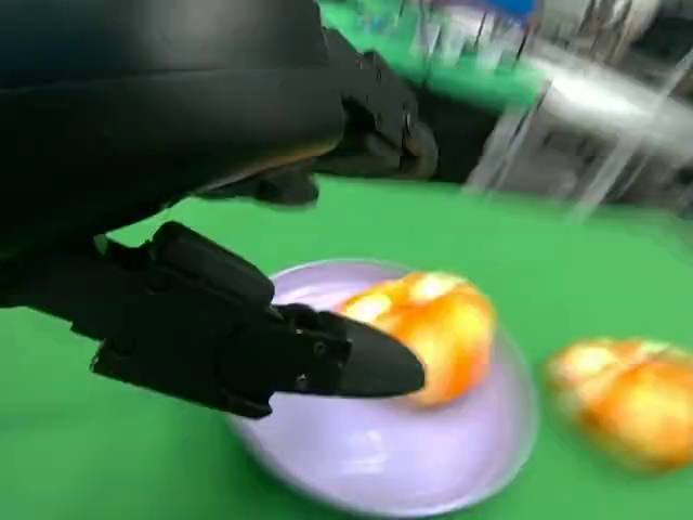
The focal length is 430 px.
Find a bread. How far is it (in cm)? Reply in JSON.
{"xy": [437, 324], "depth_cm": 28.7}
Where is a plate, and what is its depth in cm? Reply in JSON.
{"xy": [455, 477], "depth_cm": 23.8}
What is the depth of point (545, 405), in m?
0.305
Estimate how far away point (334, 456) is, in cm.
23.5
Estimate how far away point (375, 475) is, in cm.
23.1
